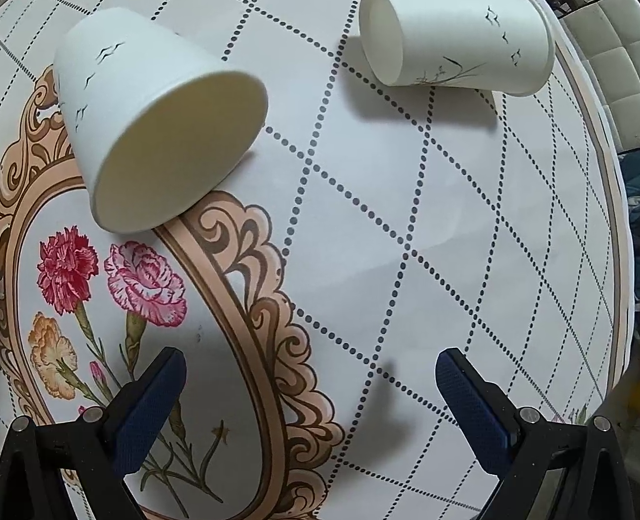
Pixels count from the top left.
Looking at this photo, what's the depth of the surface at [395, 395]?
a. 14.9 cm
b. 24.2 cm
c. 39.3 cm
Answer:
a.
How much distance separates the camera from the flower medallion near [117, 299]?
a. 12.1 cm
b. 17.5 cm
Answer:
a.
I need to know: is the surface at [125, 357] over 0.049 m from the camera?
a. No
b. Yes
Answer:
b.
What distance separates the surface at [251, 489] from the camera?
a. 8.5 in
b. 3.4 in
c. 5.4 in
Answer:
c.
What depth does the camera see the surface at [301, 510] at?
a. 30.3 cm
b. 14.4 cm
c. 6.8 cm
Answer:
b.
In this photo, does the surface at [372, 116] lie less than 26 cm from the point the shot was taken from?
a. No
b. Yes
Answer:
b.
